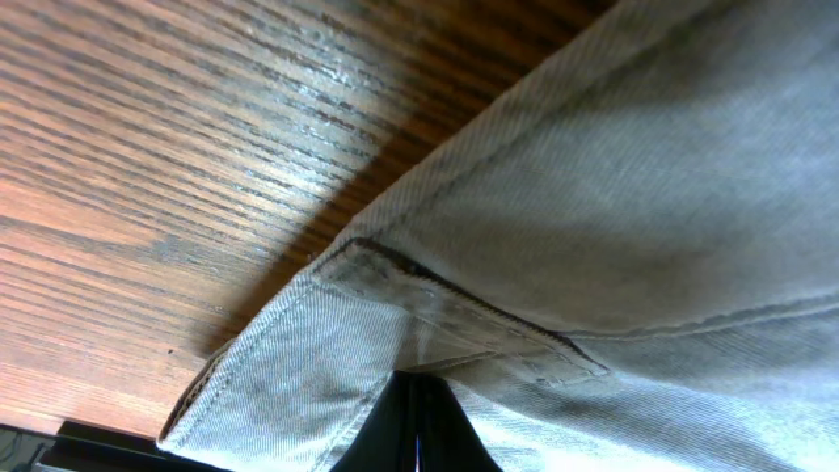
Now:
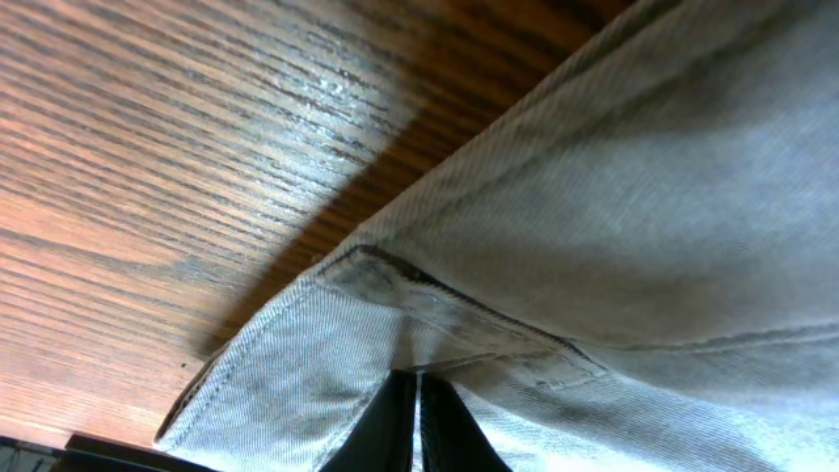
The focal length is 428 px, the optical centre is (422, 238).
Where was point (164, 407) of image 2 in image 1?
[154, 394]
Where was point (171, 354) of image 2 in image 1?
[156, 340]
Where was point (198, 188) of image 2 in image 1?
[171, 158]
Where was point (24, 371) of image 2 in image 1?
[8, 358]
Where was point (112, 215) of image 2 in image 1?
[80, 190]
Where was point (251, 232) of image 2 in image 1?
[231, 209]
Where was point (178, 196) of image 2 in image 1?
[150, 167]
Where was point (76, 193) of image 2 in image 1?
[39, 165]
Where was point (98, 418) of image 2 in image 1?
[89, 405]
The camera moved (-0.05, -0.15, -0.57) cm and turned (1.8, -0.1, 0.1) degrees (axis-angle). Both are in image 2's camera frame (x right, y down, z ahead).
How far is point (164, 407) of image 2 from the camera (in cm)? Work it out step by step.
Match in image 1: (154, 394)
Lens distortion: small
Corrected for the turn = (154, 394) rotated by (-1.8, 0.1, -0.1) degrees = (152, 410)
Disparity in x = 152 - 164 = -12 px
Pixels from centre = 152 - 422 = -270 px
Depth = (focal length · move right - pixels from centre · move ahead) / disparity = (428 · (-0.05) - (-270) · (-0.57)) / (-12) = (-21.4 - 153.9) / (-12) = -175.3 / (-12) = 14.6 cm
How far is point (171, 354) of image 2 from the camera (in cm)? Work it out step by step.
Match in image 1: (156, 340)
Lens distortion: small
Corrected for the turn = (156, 340) rotated by (-1.8, 0.1, -0.1) degrees = (155, 355)
Disparity in x = 155 - 171 = -16 px
Pixels from centre = 155 - 422 = -267 px
Depth = (focal length · move right - pixels from centre · move ahead) / disparity = (428 · (-0.05) - (-267) · (-0.57)) / (-16) = (-21.4 - 152.19) / (-16) = -173.59 / (-16) = 10.8 cm
